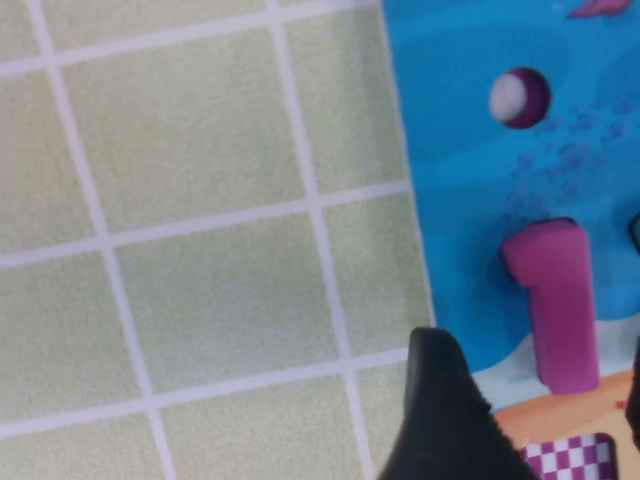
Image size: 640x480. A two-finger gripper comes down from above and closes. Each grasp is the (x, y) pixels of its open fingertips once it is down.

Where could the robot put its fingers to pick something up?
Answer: [[509, 140], [598, 457]]

